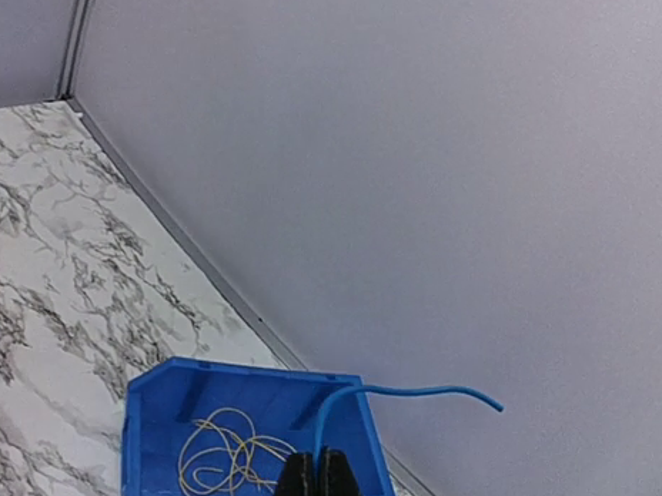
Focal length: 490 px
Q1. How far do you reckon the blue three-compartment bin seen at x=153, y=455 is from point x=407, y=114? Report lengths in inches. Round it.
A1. Somewhere around 17in.

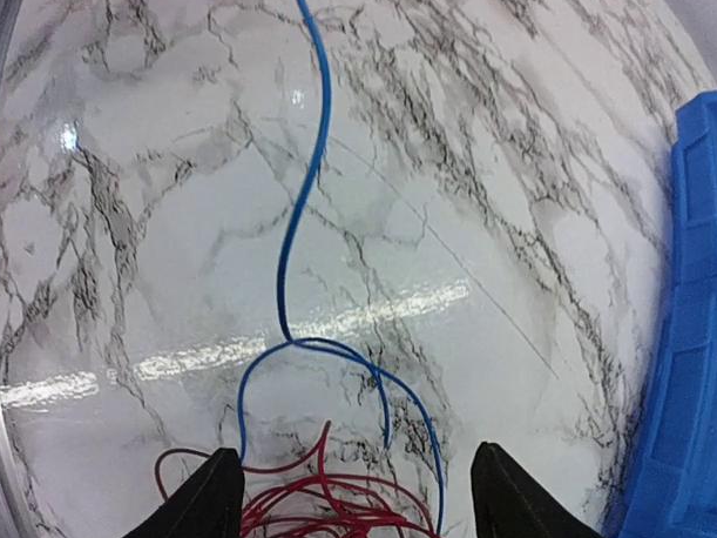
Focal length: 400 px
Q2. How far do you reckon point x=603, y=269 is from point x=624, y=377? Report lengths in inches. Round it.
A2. Somewhere around 3in.

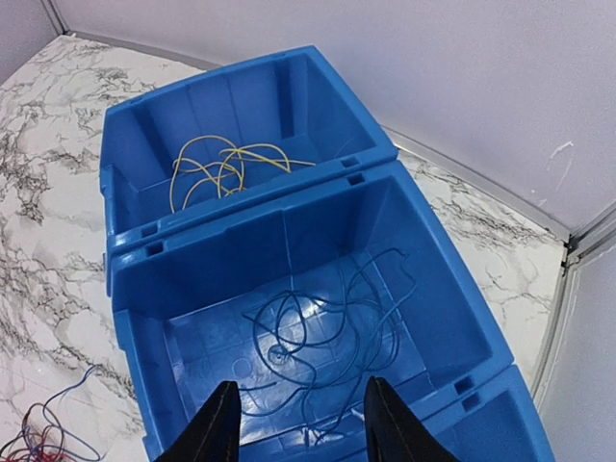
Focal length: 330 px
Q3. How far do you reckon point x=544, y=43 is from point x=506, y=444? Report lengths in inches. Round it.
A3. Somewhere around 12in.

